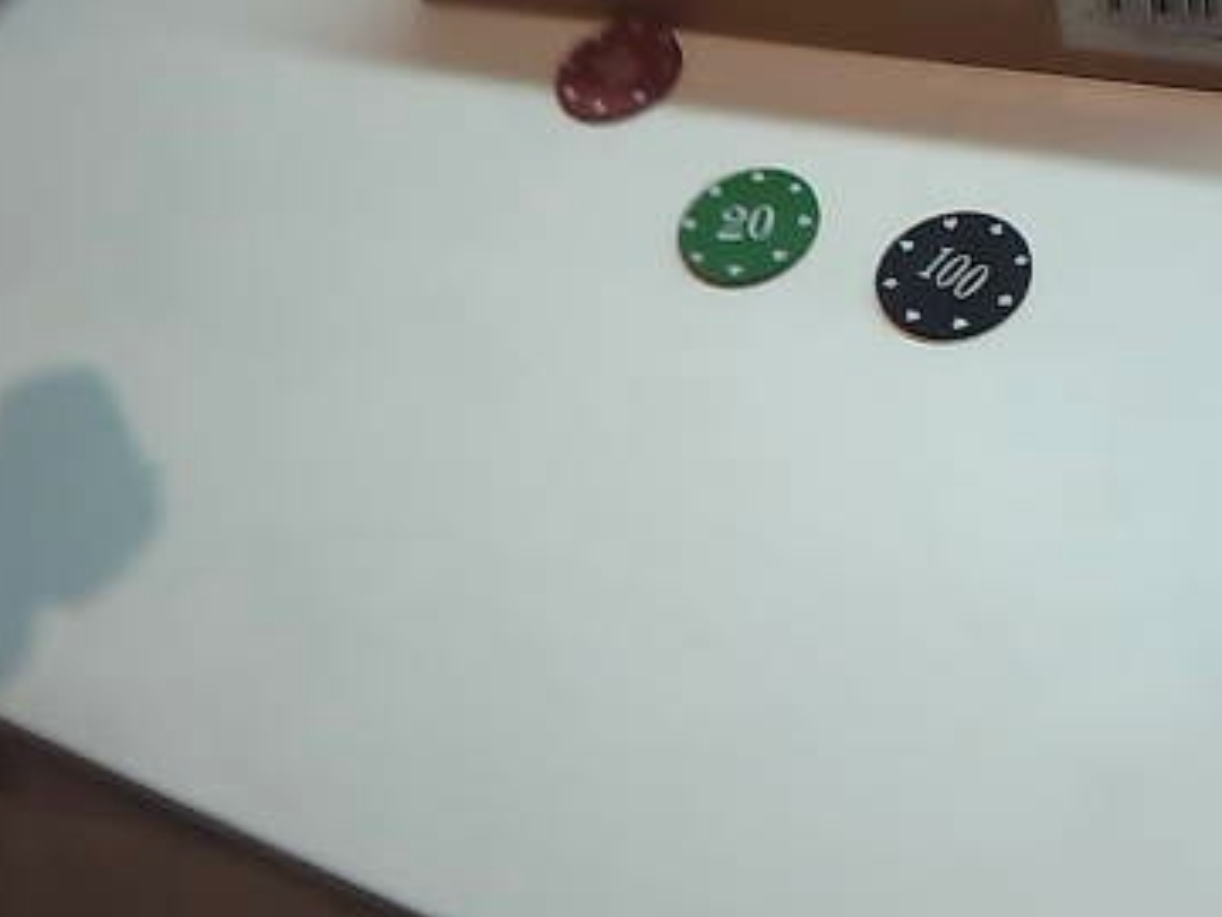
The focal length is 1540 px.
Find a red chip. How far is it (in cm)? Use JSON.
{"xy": [629, 62], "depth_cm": 45.1}
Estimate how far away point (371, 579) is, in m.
0.370
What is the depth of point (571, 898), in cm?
31.2
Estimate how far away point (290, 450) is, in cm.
40.1
